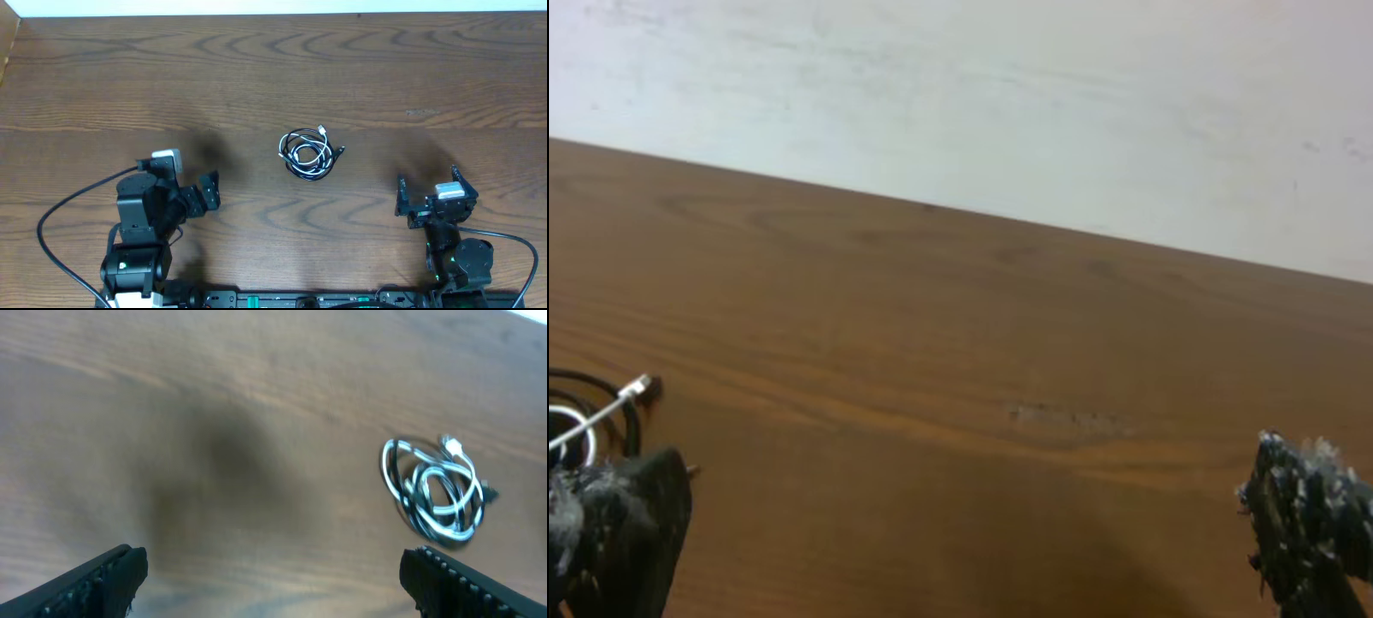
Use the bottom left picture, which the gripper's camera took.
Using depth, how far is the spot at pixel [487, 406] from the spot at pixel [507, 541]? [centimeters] 20.4 cm
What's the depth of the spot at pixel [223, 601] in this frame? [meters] 0.228 m
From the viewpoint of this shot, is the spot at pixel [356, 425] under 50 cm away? Yes
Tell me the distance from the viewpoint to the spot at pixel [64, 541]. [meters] 0.211 m
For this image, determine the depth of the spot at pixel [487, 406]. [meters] 0.421 m
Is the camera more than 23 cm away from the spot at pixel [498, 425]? Yes
